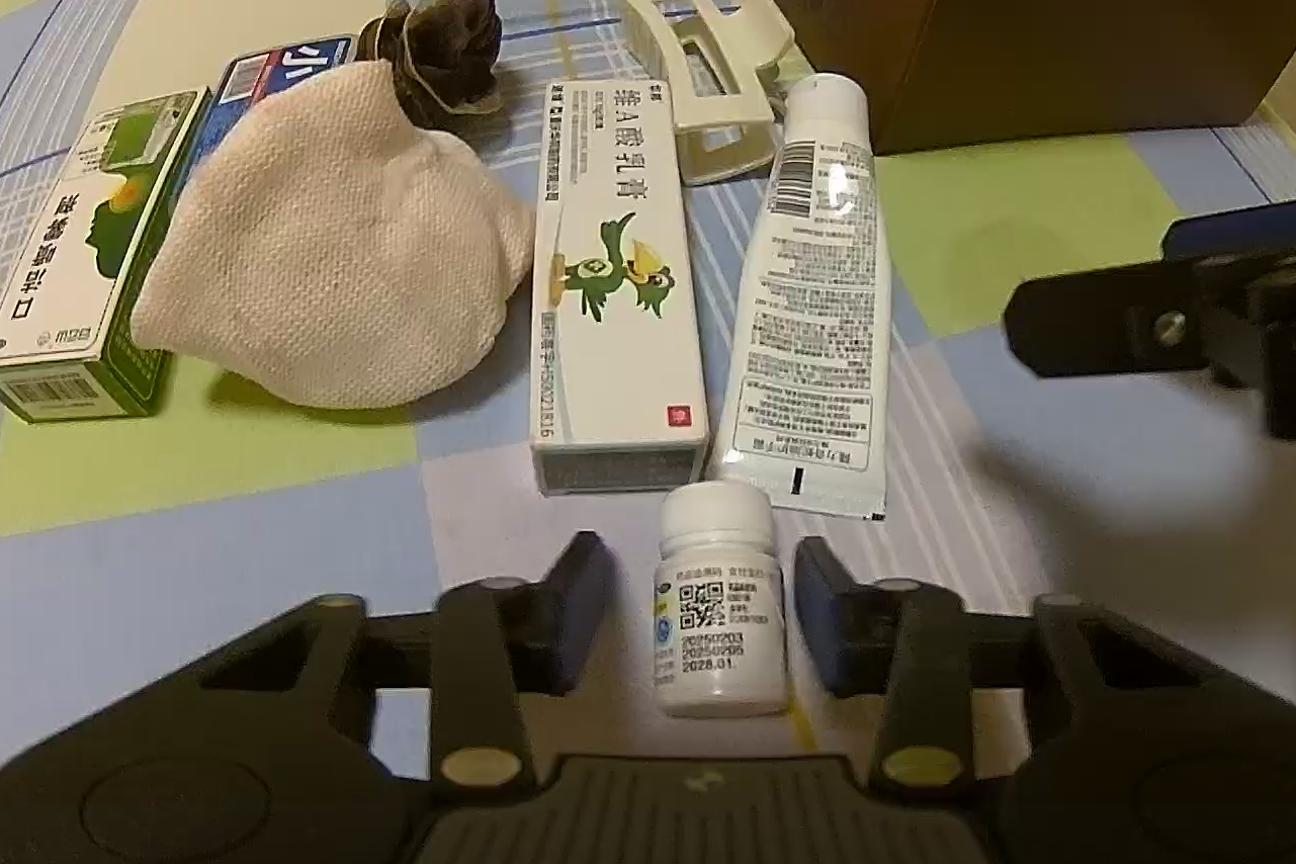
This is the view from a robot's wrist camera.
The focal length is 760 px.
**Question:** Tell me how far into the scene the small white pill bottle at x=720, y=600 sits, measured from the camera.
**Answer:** Approx. 0.139 meters.

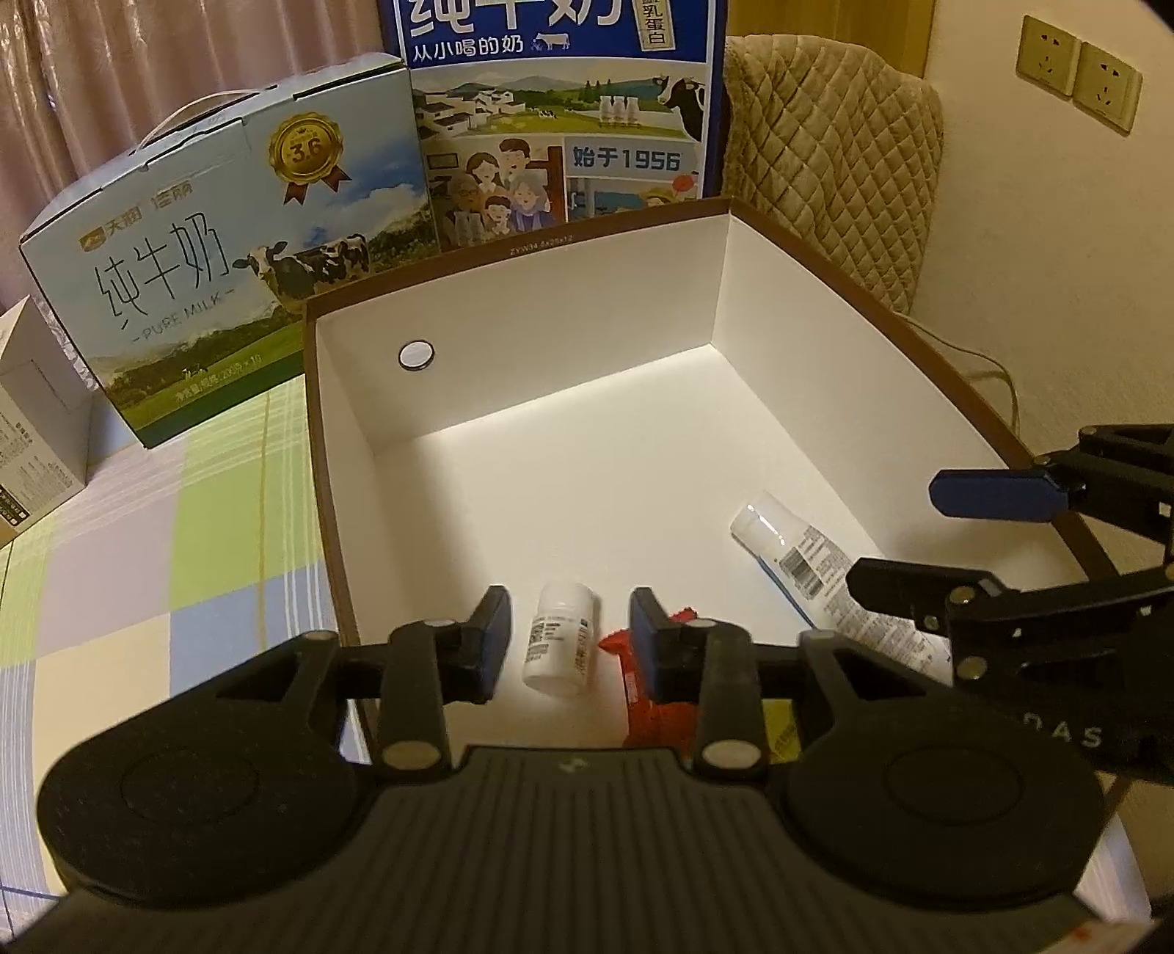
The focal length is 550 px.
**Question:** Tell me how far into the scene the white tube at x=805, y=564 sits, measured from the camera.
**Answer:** Approx. 0.246 meters.

